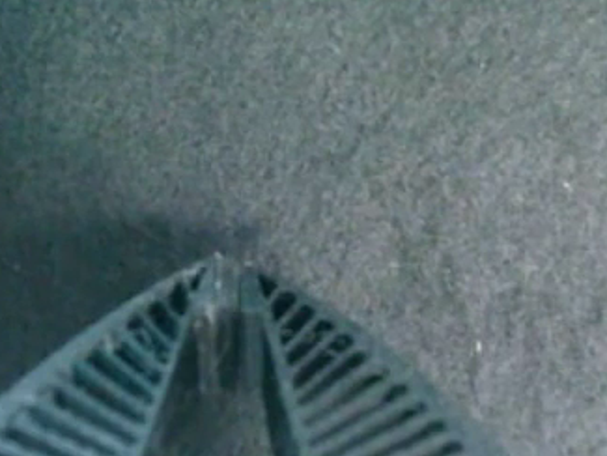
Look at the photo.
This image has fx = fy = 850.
Q: Point 174,36 — depth in millimeters? Reply in plain English.
A: 153 mm from the camera.
Q: How far is point 98,242 from where the picture was taken in millimeters? Reply in plain English.
A: I'd estimate 151 mm.
Q: Point 185,301 and point 398,156: which is further from the camera? Reply in plain English.
A: Point 398,156 sits farther back.
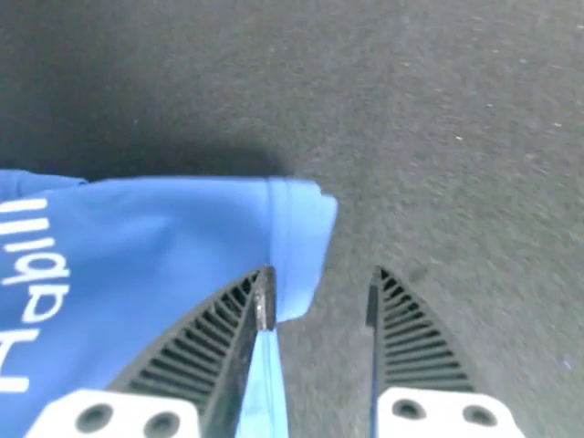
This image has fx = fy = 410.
Q: Point 453,161 — depth in millimeters? Reply in plain English.
A: 178 mm from the camera.
Q: How far is point 484,13 from where the picture was taken in millimeters? Reply in plain English.
A: I'd estimate 186 mm.
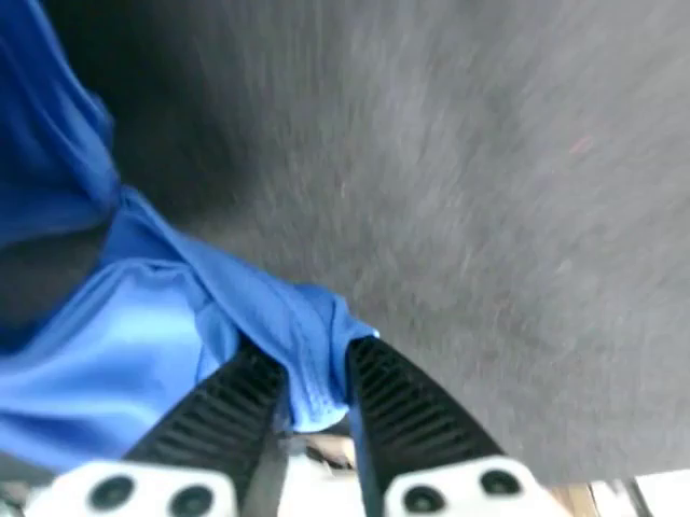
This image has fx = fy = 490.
Q: Point 455,424 — depth in millimeters? Reply in plain English.
A: 91 mm from the camera.
Q: How far is point 576,469 from where the picture was taken in millimeters? Reply in plain English.
A: I'd estimate 264 mm.
